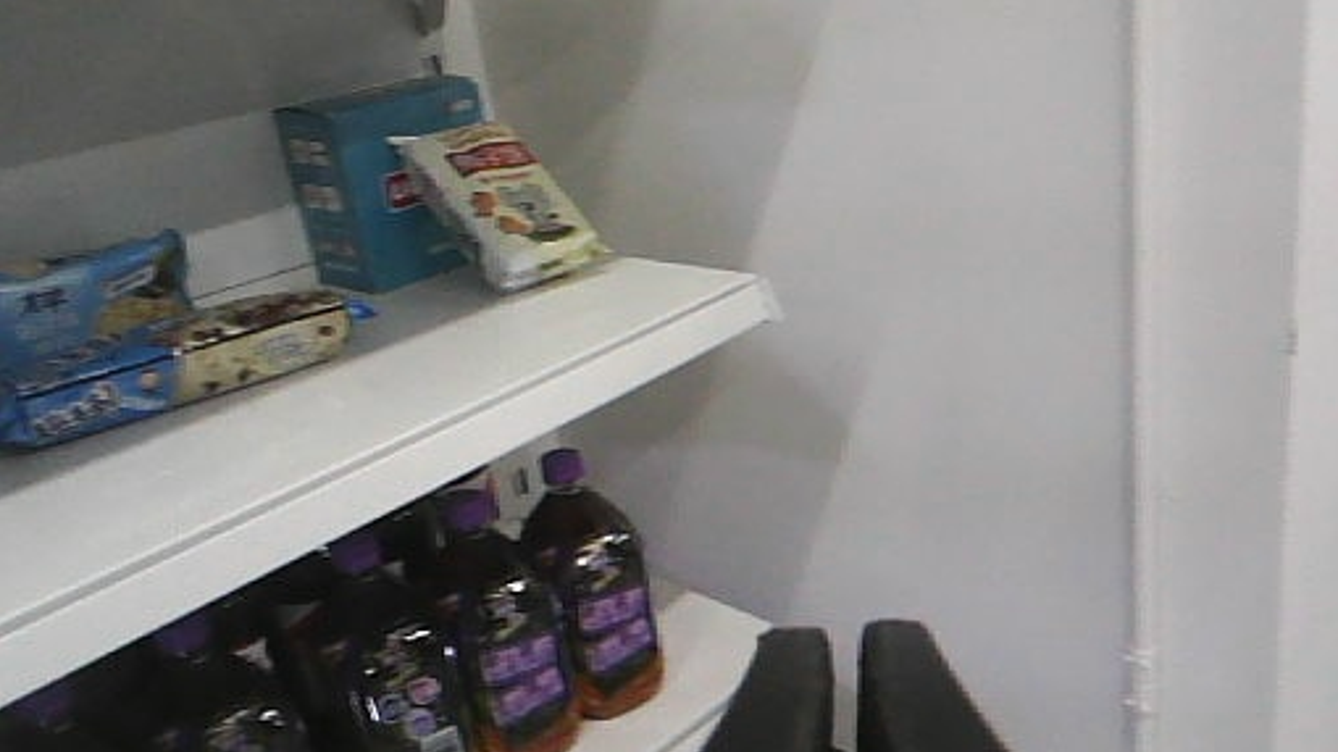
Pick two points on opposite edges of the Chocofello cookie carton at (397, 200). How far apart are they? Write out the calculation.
True size: about 15.1 cm
Edges: (373, 90), (415, 280)
Size in the image = sqrt((415 - 373)^2 + (280 - 90)^2) = 195 px
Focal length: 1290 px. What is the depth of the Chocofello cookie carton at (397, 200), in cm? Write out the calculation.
Depth = focal length * true size / size in the image = 1290 * 15.1 / 195 = 99.9 cm
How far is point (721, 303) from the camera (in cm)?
93.3
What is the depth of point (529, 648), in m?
0.91
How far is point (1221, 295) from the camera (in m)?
0.93
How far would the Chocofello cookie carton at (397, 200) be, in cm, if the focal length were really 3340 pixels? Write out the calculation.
Depth = focal length * true size / size in the image = 3340 * 15.1 / 195 = 258.6 cm
